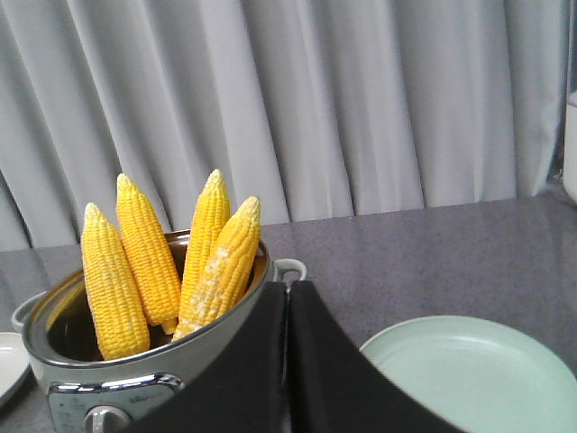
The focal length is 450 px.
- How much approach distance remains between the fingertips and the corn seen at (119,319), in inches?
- 10.8in or so.
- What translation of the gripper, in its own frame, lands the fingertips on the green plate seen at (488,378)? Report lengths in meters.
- It's 0.187m right, 0.229m down and 0.227m forward in the gripper's frame.
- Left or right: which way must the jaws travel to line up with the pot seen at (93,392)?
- I'm going with left.
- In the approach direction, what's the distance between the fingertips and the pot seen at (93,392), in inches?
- Looks like 6.5in.
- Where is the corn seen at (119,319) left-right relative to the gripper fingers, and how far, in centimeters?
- It's 16.5cm left.
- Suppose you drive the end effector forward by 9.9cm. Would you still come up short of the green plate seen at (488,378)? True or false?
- true
